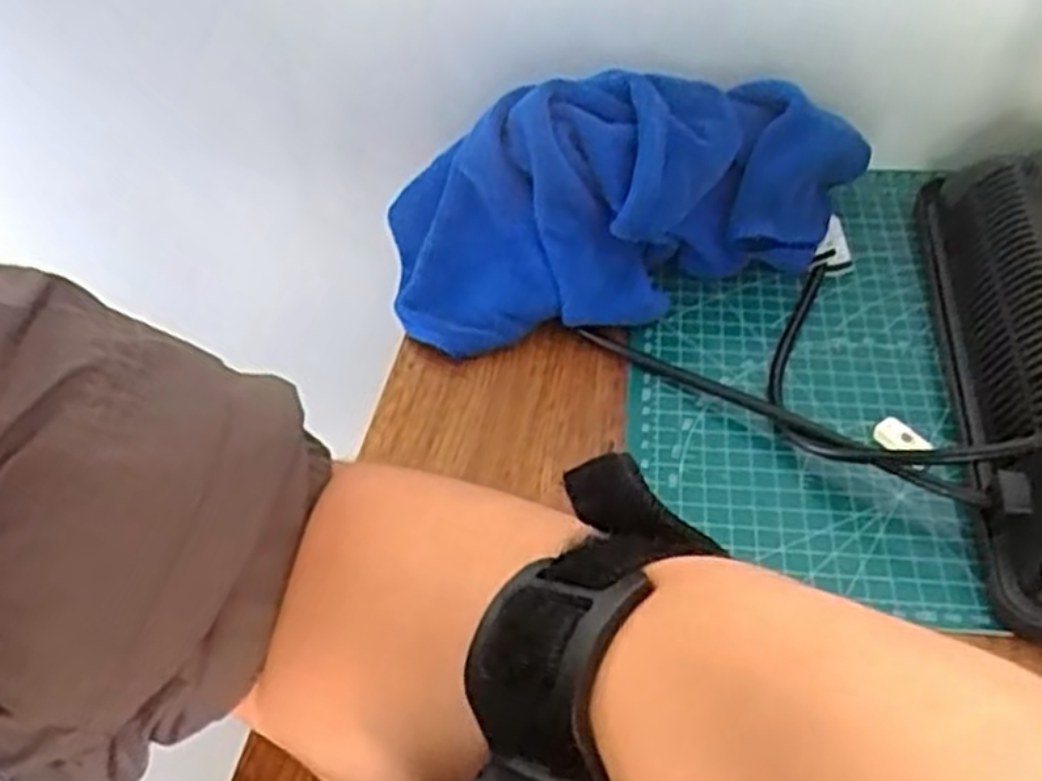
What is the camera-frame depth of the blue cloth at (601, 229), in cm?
47.5
